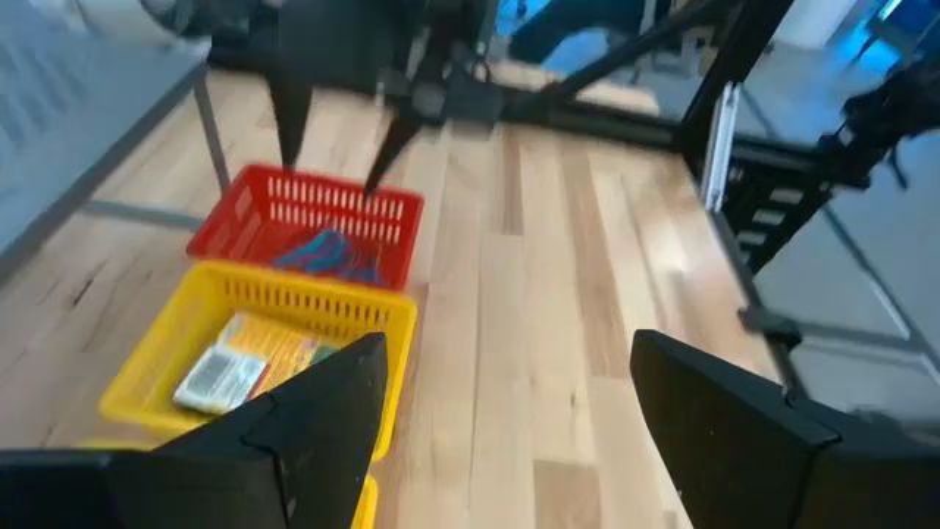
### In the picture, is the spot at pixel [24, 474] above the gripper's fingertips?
no

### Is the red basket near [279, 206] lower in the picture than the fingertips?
no

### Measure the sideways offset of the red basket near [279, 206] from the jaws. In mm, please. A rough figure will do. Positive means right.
-180

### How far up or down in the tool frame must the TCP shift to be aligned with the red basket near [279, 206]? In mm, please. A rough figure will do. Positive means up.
-34

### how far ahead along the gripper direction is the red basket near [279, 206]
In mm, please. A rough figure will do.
310

